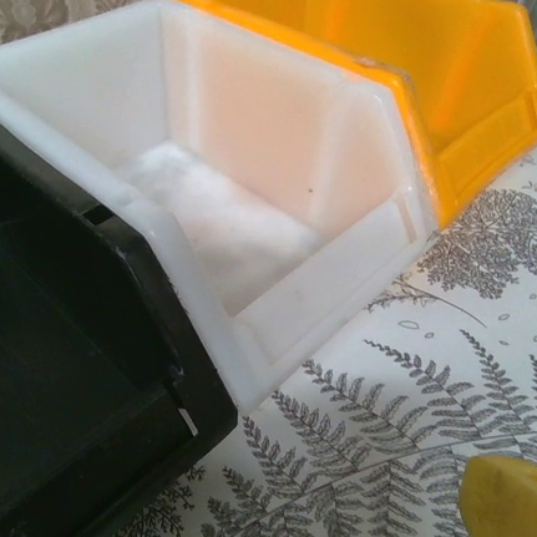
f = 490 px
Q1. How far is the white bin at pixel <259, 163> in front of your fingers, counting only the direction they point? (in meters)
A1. approx. 0.193 meters

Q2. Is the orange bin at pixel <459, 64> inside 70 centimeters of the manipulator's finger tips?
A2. yep

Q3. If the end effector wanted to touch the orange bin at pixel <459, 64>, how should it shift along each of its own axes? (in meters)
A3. right: 0.139 meters / up: 0.076 meters / forward: 0.234 meters

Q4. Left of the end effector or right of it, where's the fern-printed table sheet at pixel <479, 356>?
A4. right

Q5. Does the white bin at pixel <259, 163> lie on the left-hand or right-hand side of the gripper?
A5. right

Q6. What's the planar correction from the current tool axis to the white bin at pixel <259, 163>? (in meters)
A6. right: 0.024 meters / up: 0.027 meters

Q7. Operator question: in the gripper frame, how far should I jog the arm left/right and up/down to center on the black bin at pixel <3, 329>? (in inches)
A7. left: 3.6 inches / down: 1.2 inches

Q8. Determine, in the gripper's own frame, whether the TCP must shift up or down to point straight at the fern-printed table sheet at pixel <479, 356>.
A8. down

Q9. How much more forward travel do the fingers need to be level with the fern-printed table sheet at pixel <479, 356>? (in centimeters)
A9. approx. 10.2 centimeters

